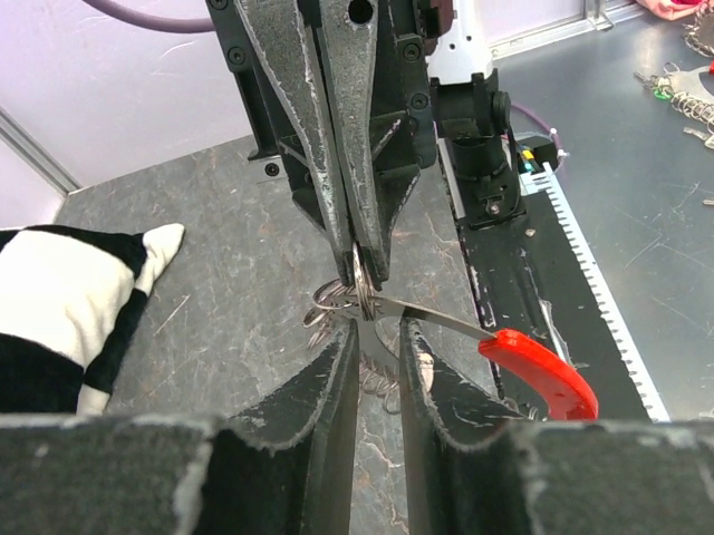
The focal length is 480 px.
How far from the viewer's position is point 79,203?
923mm

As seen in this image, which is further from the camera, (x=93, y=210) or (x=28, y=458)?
(x=93, y=210)

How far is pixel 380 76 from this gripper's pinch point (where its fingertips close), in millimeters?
91

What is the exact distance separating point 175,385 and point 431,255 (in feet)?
1.108

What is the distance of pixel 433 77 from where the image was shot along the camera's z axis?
50.4 centimetres

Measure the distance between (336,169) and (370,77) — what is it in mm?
31

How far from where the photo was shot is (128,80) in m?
0.839

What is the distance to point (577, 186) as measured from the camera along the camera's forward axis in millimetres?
561

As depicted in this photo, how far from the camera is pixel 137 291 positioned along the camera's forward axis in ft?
2.191

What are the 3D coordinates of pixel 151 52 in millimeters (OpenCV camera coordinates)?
(-335, -351, 803)

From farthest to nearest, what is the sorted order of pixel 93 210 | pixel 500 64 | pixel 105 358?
pixel 93 210, pixel 500 64, pixel 105 358

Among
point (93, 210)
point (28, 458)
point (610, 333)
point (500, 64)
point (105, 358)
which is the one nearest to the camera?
point (28, 458)

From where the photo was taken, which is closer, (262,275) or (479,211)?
(479,211)

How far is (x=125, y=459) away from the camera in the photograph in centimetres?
3.3

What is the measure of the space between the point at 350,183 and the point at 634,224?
0.479m

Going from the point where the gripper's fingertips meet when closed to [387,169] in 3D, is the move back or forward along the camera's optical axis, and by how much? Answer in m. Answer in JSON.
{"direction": "forward", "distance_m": 0.034}

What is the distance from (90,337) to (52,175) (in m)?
0.530

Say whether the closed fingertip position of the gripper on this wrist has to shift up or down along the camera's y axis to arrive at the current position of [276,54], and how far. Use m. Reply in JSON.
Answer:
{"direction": "up", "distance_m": 0.083}

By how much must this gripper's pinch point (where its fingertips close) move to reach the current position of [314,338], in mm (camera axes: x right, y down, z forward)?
(-51, 55, 362)

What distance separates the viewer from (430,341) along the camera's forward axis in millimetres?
503

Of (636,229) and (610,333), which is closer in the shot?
(610,333)

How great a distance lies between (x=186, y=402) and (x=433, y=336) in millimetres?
290

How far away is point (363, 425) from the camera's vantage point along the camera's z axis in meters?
0.470

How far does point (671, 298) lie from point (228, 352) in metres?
0.480

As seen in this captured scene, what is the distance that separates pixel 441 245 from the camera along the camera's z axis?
1.888 feet

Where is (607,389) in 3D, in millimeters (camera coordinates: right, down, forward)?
(220, 107, 410)

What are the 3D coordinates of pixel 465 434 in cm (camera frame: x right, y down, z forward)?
(1.6, 2.4, 6.8)
